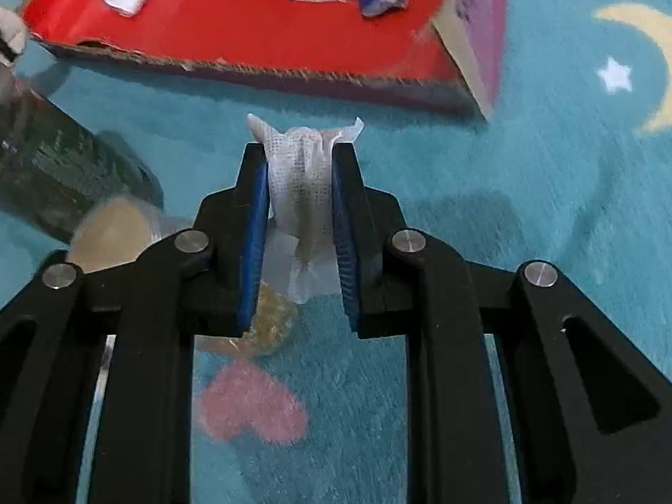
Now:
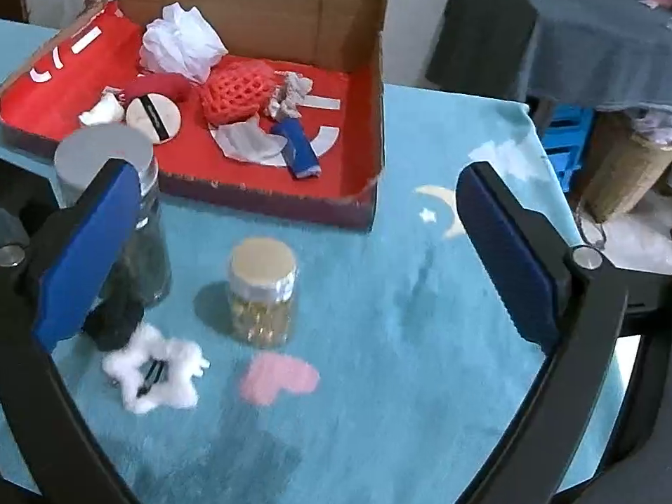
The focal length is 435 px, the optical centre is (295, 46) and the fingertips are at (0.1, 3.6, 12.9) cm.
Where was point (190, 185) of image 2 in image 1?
[193, 71]
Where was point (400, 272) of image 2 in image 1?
[535, 211]
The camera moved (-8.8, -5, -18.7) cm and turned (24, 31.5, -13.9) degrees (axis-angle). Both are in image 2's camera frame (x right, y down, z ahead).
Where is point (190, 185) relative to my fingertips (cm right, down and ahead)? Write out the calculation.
Same point in image 1: (193, 71)
Lens distortion: small
Without the rotation = (193, 71) rotated by (-24, -31.5, 13.9) degrees = (-216, 245)
Parallax in x = -216 − 190 = -406 px
Pixels from centre = -216 − 295 = -511 px
Depth = (focal length × move right − pixels from centre × move ahead) / parallax = (435 × (-8.8) − (-511) × (-18.7)) / (-406) = (-3828 − 9555.7) / (-406) = -13383.7 / (-406) = 33.0 cm
Right of the camera ≈ -8.4 cm
Down from the camera ≈ 11.2 cm
Offset = (right, down, depth) − fingertips = (-8.4, 11.2, 33.0) − (0.1, 3.6, 12.9) = (-8.5, 7.6, 20.1) cm
Would closing now pinch that exact spot? no
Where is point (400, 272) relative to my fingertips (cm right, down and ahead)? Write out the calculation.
Same point in image 1: (535, 211)
Lens distortion: noticeable, but triangulation still works here
Without the rotation = (535, 211) rotated by (-24, -31.5, 13.9) degrees = (225, 474)
Parallax in y = 474 − 272 = 202 px
Pixels from centre = 474 − 46 = 428 px
Depth = (focal length × move down − pixels from centre × move ahead) / parallax = (435 × (-5) − 428 × (-18.7)) / 202 = (-2175 − (-8003.6)) / 202 = 5828.6 / 202 = 28.9 cm
Right of the camera ≈ 7.9 cm
Down from the camera ≈ 17.0 cm
Offset = (right, down, depth) − fingertips = (7.9, 17.0, 28.9) − (0.1, 3.6, 12.9) = (7.8, 13.4, 16.0) cm
Would closing now pinch that exact spot? no
